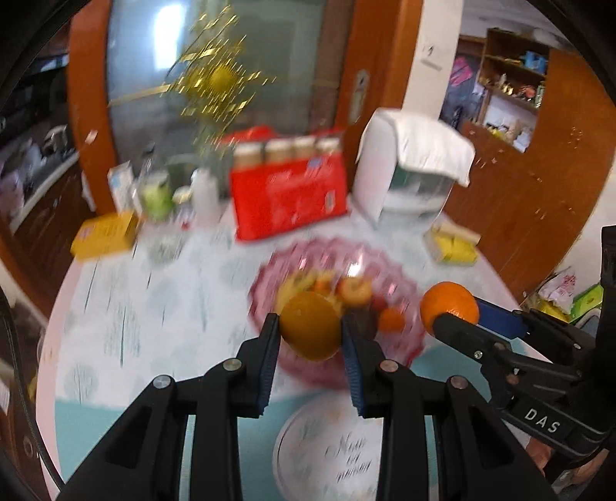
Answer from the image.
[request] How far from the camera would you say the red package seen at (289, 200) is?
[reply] about 48.4 centimeters
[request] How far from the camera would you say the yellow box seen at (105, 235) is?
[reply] about 40.2 centimeters
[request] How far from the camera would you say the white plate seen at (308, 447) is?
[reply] about 24.5 centimeters
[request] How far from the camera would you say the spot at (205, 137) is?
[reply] about 50.9 centimeters
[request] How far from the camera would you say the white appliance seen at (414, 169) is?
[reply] about 43.9 centimeters
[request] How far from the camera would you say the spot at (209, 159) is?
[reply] about 55.8 centimeters
